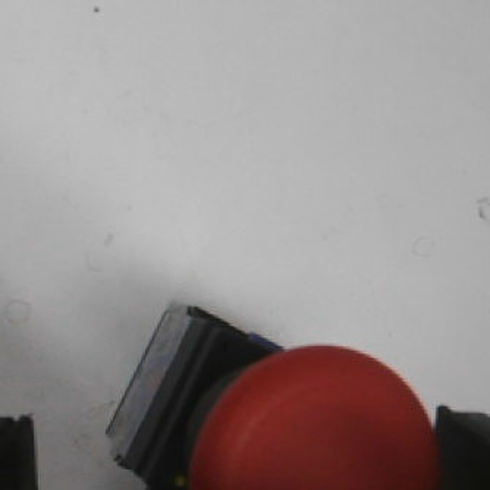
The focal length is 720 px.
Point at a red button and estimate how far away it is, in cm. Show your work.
Position in the image: (316, 461)
Opposite edges: (191, 480), (437, 480)
Span in the image = 437 − 191 = 246 px
Physical span ≈ 3.8 cm
Distance from the camera = focal length × physical span ÷ span in the image = 720 × 3.8 ÷ 246 = 11.1 cm
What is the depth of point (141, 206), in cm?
17.1
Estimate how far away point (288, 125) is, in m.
0.183
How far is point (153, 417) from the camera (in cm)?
14.2
